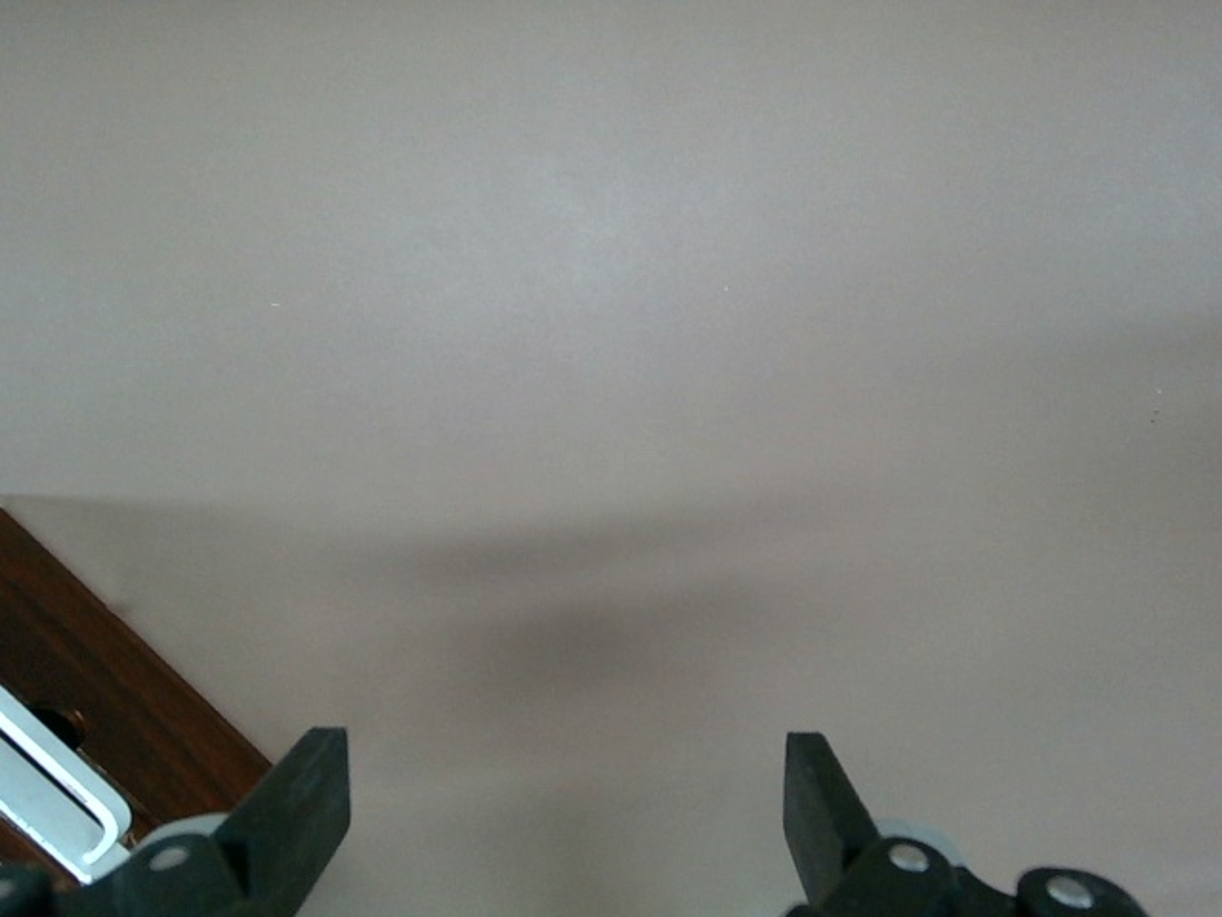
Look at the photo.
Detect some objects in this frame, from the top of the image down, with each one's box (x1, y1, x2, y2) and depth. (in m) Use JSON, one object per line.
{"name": "dark brown wooden board", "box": [0, 510, 269, 865], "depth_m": 0.543}
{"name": "silver metal handle", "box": [0, 688, 132, 885], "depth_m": 0.430}

